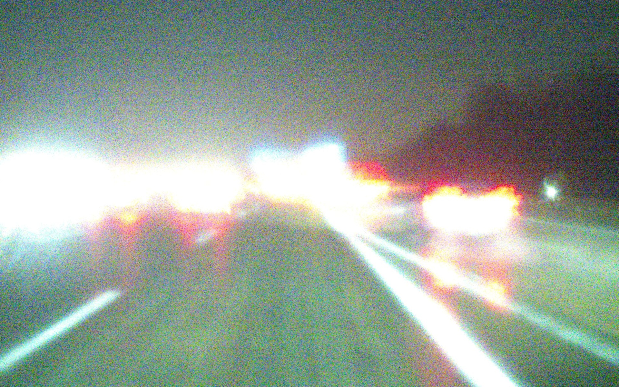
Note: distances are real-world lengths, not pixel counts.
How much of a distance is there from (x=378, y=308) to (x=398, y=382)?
462 cm

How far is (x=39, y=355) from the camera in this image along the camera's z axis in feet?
30.1

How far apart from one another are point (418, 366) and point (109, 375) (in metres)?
2.39

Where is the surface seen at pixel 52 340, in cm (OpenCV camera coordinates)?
(-237, 140, 1027)

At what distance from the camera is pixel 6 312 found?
476 inches

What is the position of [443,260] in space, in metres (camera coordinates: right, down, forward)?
(2.41, 1.24, 19.54)

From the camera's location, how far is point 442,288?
14.6m

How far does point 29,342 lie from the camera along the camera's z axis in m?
9.79

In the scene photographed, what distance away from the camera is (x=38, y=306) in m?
12.3

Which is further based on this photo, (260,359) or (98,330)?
(98,330)

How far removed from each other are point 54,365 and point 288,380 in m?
2.07

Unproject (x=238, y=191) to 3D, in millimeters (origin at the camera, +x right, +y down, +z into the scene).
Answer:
(-2643, 84, 42310)

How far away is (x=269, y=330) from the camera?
10.6 m

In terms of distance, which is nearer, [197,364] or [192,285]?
[197,364]

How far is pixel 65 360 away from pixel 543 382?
3.83 metres

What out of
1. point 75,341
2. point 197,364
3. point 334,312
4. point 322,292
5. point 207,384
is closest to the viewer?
point 207,384

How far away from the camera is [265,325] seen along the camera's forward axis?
11.1 m

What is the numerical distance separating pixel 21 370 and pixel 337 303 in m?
5.12

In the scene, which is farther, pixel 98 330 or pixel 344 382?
pixel 98 330

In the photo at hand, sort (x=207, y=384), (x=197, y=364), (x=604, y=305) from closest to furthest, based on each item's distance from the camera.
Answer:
(x=207, y=384) → (x=197, y=364) → (x=604, y=305)

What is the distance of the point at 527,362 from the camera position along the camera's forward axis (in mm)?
8782

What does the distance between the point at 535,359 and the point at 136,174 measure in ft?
130

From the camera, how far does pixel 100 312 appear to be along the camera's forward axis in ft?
39.5
